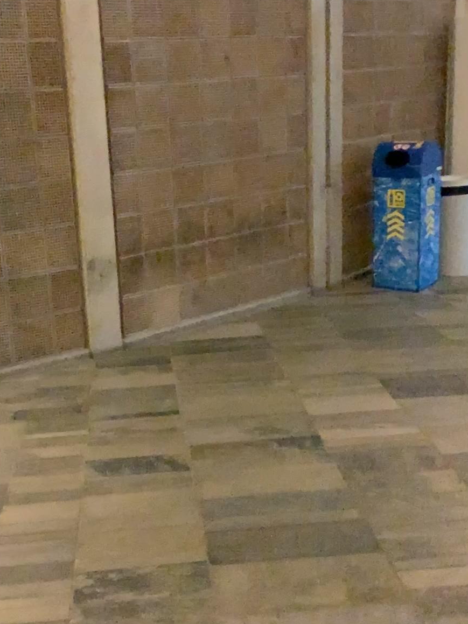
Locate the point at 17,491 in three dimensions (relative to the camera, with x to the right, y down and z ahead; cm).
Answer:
(-87, 72, 345)

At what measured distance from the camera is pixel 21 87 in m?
4.52

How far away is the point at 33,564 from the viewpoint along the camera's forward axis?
294 centimetres

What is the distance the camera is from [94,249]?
193 inches

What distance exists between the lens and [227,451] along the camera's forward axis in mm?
3769

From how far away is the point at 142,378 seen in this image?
465 centimetres

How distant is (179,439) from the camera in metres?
3.90

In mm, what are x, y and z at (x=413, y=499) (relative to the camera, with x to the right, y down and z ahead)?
(675, 706, 3298)

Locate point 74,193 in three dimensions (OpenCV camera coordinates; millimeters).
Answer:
(-898, -670, 4761)

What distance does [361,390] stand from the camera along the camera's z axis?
14.4 ft

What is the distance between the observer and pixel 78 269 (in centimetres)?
489

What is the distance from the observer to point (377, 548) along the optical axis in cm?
299
